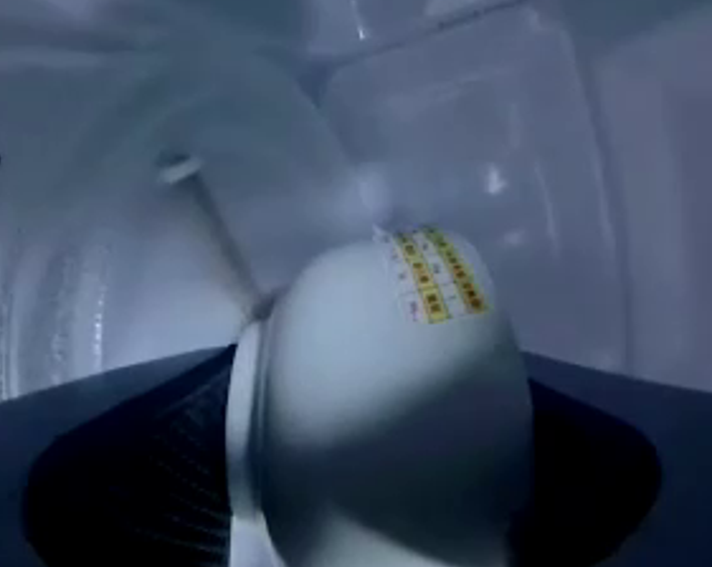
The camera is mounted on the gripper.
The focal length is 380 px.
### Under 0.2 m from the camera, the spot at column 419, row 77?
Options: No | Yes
No

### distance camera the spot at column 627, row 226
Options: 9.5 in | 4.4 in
9.5 in

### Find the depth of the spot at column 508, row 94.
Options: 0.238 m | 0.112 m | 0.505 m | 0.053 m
0.238 m

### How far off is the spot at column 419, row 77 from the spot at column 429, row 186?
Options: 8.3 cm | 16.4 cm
8.3 cm

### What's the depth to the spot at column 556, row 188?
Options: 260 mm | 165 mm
260 mm

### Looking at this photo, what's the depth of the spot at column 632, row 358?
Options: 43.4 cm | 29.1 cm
29.1 cm

